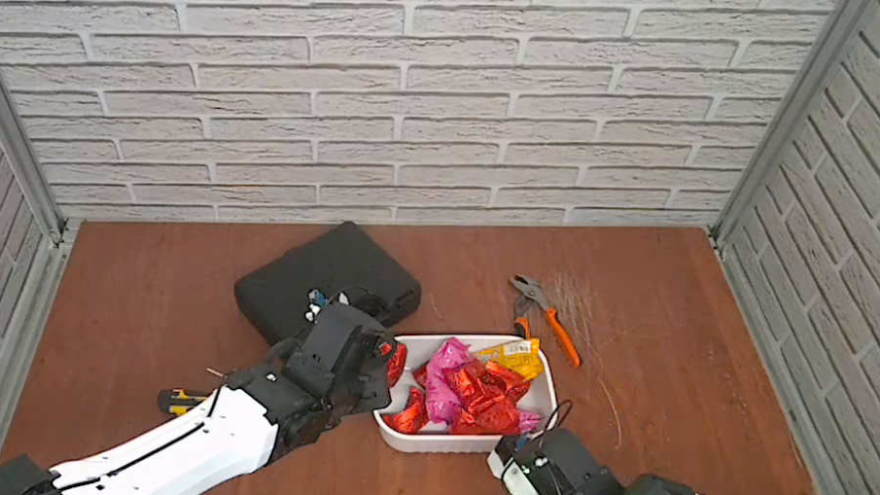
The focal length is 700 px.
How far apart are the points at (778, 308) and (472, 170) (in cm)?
53.5
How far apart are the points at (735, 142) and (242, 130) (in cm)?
79.3
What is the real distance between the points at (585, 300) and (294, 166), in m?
0.525
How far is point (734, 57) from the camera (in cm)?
102.0
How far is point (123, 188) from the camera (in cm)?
121.3
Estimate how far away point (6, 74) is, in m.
1.039
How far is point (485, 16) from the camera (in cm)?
97.5
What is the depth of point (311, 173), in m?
1.183
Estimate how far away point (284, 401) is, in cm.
61.3
